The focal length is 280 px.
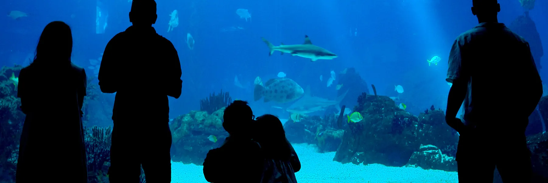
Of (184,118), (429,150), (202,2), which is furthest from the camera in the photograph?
(202,2)

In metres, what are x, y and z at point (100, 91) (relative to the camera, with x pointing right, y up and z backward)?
(-11.92, 0.01, -18.86)

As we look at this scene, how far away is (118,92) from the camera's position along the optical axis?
1.89 metres

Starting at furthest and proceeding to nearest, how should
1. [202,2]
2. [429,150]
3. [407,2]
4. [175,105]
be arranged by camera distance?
[407,2]
[202,2]
[175,105]
[429,150]

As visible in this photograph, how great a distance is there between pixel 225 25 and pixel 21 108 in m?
54.6

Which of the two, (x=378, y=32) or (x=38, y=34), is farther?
(x=378, y=32)

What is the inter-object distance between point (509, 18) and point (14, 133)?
190ft

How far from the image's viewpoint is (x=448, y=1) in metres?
38.1

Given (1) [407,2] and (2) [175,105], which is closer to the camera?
(2) [175,105]

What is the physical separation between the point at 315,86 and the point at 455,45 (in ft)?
121

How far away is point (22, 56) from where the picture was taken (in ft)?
167

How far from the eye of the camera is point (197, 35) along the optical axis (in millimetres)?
34469

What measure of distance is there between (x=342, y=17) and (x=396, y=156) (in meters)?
67.7

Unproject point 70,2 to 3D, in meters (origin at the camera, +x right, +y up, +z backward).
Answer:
(-34.18, 14.83, -46.16)

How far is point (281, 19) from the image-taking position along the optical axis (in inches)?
2530

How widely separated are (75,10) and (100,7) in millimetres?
5264

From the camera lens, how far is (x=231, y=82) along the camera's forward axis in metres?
46.7

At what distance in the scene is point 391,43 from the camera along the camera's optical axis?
59.6m

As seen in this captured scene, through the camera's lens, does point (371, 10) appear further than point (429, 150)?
Yes

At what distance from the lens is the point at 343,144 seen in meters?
9.64

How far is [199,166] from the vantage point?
28.8 ft

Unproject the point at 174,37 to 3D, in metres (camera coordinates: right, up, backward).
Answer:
(-13.60, 7.29, -37.53)

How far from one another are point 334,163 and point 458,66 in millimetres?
7415
